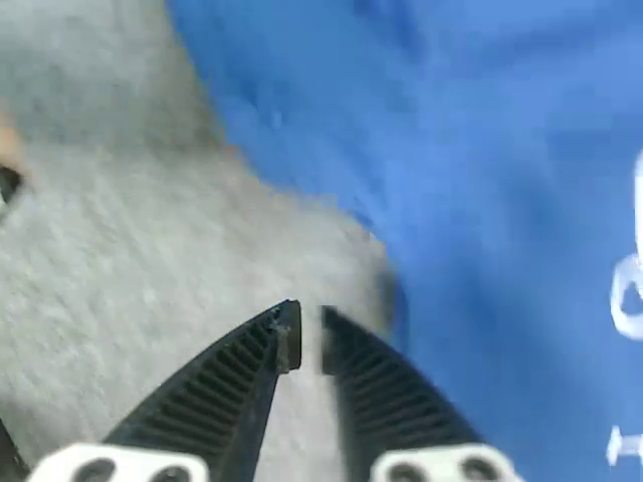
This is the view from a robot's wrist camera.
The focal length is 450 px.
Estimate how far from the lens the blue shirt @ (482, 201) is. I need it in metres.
The blue shirt @ (482, 201) sits about 0.172m away.
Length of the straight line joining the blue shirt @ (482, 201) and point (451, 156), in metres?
Best guess: 0.022m.
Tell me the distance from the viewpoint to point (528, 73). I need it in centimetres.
Its depth is about 15.5cm.
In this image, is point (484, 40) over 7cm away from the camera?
yes
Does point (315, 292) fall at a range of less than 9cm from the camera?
no
